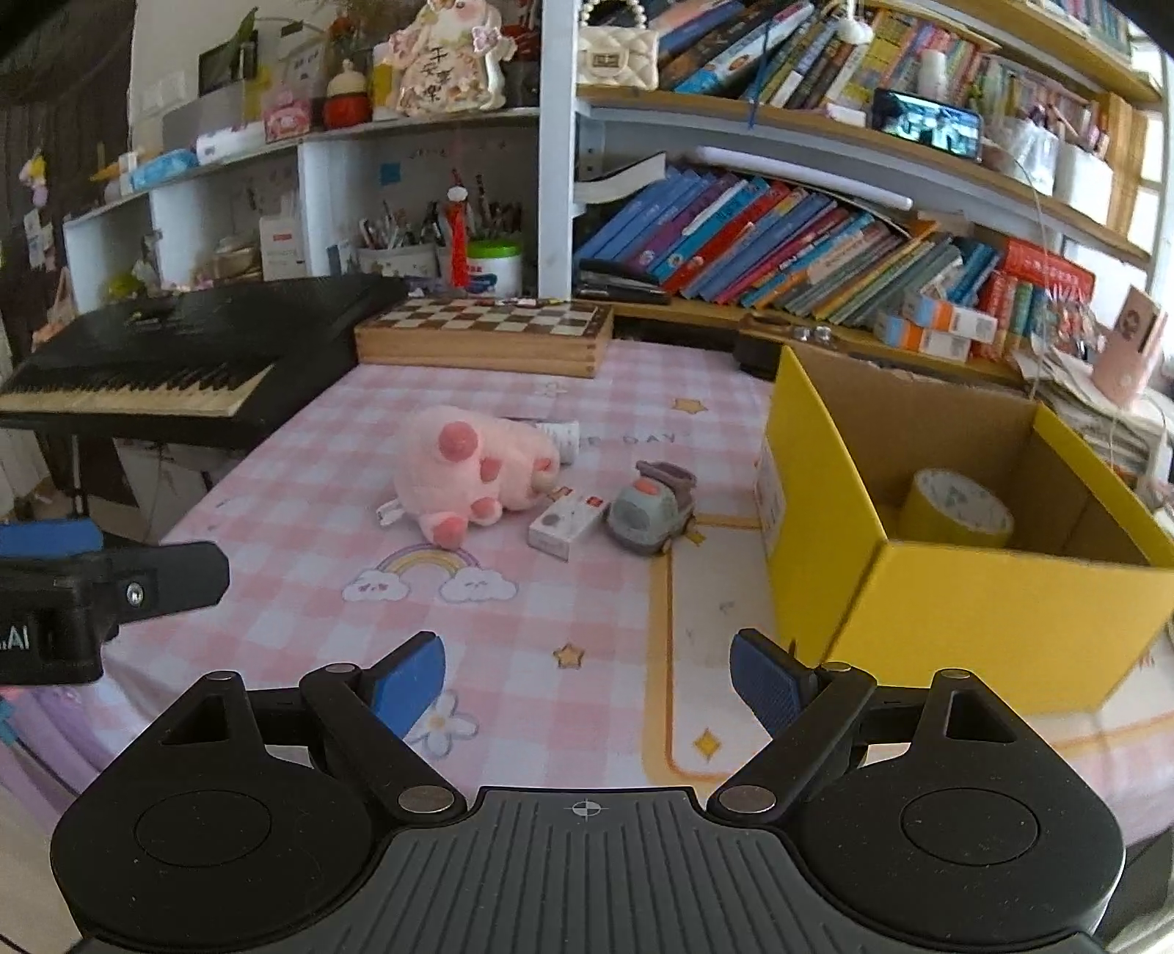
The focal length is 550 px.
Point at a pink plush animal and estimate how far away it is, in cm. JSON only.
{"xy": [470, 470], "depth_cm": 32.2}
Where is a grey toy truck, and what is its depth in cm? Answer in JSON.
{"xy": [651, 511], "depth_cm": 33.1}
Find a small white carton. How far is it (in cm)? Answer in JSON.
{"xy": [567, 519], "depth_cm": 35.0}
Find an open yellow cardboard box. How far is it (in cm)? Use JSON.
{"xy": [976, 610], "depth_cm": 18.6}
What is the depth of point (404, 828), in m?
0.050
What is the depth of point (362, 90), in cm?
57.6
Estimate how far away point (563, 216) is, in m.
0.616
